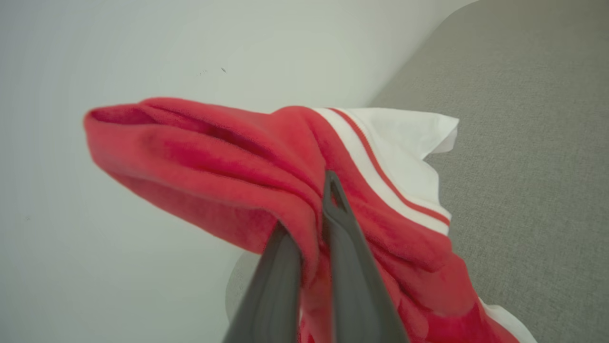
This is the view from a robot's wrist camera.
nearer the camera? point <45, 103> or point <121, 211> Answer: Point <45, 103>
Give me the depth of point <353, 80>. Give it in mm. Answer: 542 mm
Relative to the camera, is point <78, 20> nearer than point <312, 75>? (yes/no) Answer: Yes
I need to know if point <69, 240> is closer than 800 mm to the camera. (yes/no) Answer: Yes
